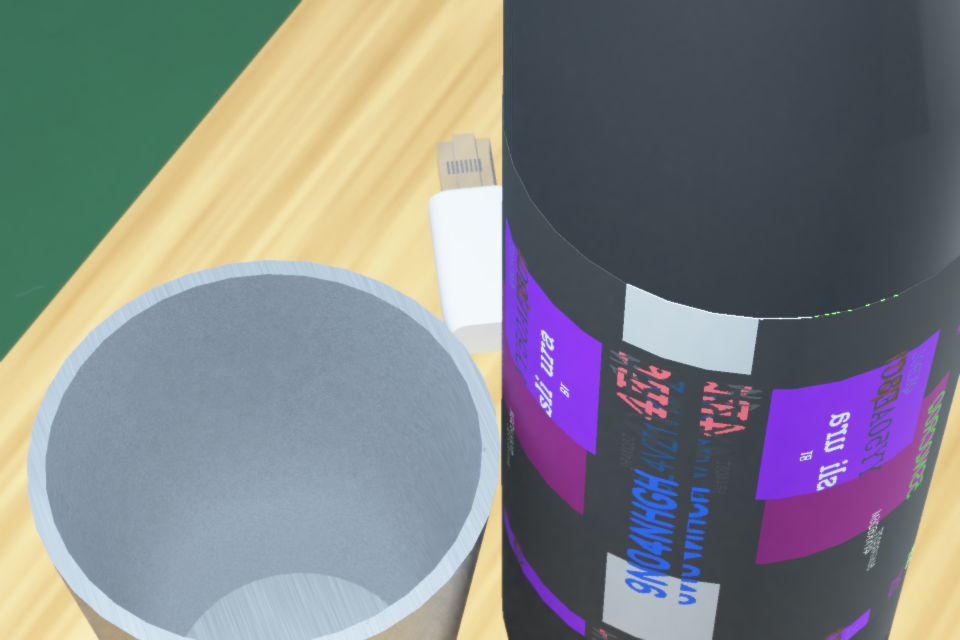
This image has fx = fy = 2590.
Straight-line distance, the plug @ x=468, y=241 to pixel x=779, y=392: 17 cm.
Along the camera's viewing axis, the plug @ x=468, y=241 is 54 cm out.
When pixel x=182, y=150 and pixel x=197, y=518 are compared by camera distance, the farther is pixel x=182, y=150.
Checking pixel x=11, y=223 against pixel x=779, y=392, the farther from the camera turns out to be pixel x=11, y=223.
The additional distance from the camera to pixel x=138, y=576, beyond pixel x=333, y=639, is 7 cm.
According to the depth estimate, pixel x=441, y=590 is 41 cm from the camera.
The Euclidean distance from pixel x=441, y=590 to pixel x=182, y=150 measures 19 cm.
